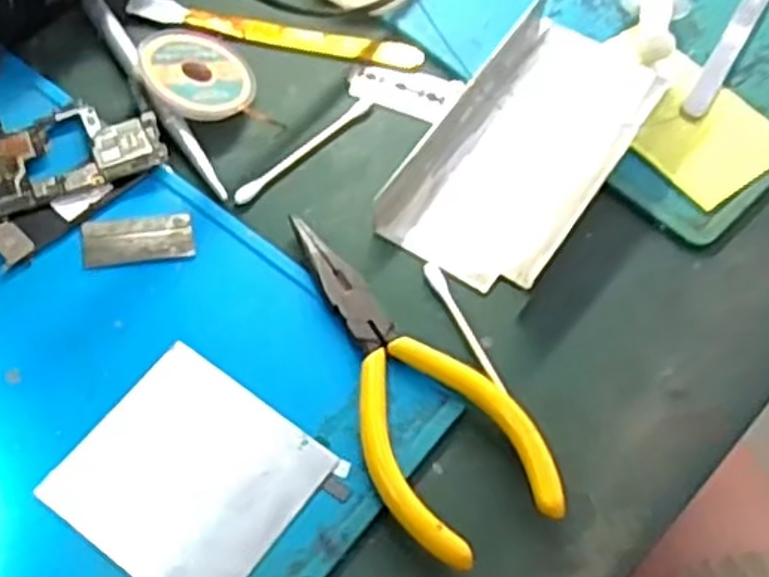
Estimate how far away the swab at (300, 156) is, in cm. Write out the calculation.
Edges: (234, 204), (369, 101)
Actual size ≈ 6.4 cm
Apparent size = √((369 - 234)² + (204 - 101)²) = 170 px
Focal length ≈ 880 px
Depth = focal length × actual size / apparent size = 880 × 6.4 / 170 = 33.1 cm
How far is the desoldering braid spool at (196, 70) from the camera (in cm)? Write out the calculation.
Edges: (141, 76), (253, 76)
Actual size ≈ 4.3 cm
Apparent size = 253 - 141 = 112 px
Depth = focal length × actual size / apparent size = 880 × 4.3 / 112 = 33.8 cm
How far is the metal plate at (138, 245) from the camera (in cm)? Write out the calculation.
Edges: (81, 246), (194, 236)
Actual size ≈ 4.0 cm
Apparent size = √((194 - 81)² + (246 - 236)²) = 113 px
Depth = focal length × actual size / apparent size = 880 × 4.0 / 113 = 31.2 cm
